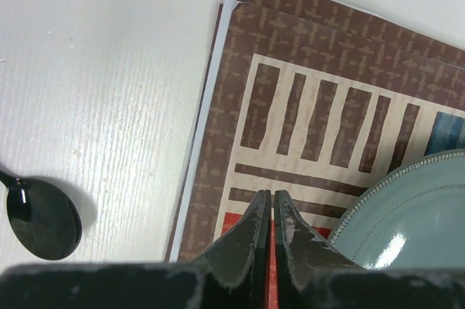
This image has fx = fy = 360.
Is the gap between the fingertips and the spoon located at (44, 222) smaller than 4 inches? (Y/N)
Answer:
N
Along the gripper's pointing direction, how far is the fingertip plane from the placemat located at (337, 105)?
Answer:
Roughly 4.0 inches ahead of the tips.
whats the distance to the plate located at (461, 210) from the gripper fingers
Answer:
7.6 inches in a straight line.
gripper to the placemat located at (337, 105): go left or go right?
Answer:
Confirmed: right.
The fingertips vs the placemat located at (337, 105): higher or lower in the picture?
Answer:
In the picture, the fingertips appear lower than the placemat located at (337, 105).
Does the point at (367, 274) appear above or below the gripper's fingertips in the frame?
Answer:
In the frame, the point at (367, 274) is below the gripper's fingertips.
